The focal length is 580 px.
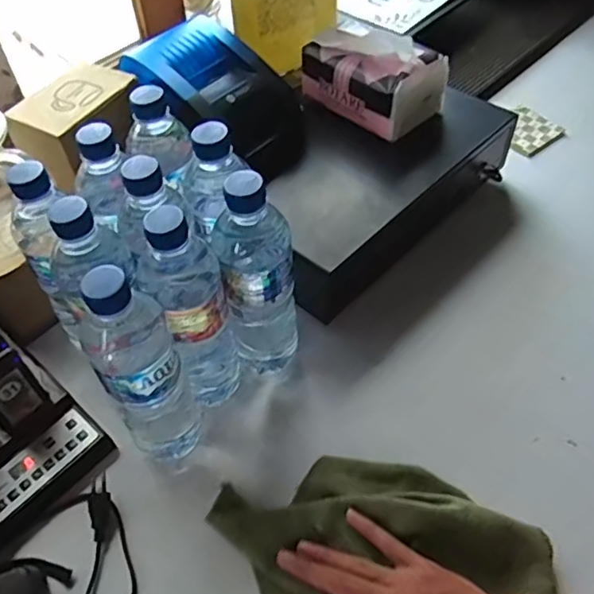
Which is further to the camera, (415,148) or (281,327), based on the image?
(415,148)

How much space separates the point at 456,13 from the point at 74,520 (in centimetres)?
88.5

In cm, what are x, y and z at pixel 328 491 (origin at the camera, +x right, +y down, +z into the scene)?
(2.7, 16.9, 50.9)

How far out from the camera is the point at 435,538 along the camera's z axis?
1.546 ft

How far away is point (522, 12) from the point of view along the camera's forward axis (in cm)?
98.6

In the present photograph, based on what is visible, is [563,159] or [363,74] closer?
[363,74]

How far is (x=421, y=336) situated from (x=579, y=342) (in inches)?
6.19

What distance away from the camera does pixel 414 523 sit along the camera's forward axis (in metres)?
0.48

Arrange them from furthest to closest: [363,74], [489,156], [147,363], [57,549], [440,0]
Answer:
[440,0], [489,156], [363,74], [57,549], [147,363]

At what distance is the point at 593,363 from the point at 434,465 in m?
0.19

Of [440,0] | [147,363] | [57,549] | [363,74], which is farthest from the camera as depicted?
[440,0]

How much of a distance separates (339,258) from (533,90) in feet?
1.51

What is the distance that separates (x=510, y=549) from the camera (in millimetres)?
464

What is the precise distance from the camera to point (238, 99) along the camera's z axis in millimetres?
609

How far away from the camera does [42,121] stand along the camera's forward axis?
1.787 ft

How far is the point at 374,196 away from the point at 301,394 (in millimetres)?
221

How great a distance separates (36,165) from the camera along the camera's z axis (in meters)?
0.45

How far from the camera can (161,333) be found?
0.43m

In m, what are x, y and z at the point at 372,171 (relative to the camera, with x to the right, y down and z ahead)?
(0.083, -0.140, 0.659)

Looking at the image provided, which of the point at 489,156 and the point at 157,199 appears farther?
the point at 489,156

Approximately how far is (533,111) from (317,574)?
67.7 cm

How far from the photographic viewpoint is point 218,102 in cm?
59.6

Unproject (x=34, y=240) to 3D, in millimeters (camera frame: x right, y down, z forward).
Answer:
(-224, -48, 481)
